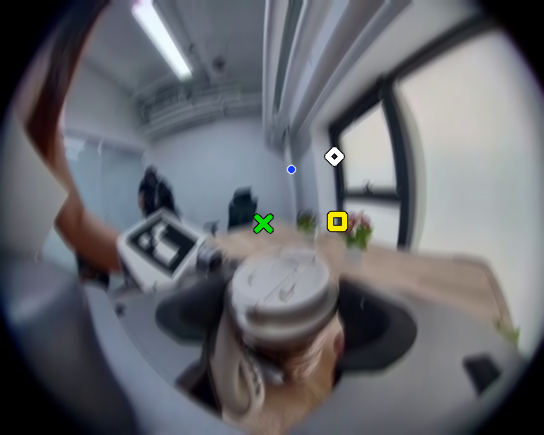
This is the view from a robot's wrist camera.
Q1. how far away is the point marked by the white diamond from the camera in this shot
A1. Seen from the camera, the point marked by the white diamond lies at a depth of 1.44 m.

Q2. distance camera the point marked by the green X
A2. The photo places the point marked by the green X at a depth of 1.14 m.

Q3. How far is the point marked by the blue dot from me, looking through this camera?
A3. From the look of it, the point marked by the blue dot is 2.10 m from the camera.

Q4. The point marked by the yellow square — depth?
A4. The distance between the lens and the point marked by the yellow square is 1.60 m.

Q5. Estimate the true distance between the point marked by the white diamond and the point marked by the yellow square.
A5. Going straight from the point marked by the white diamond to the point marked by the yellow square covers 0.83 m.

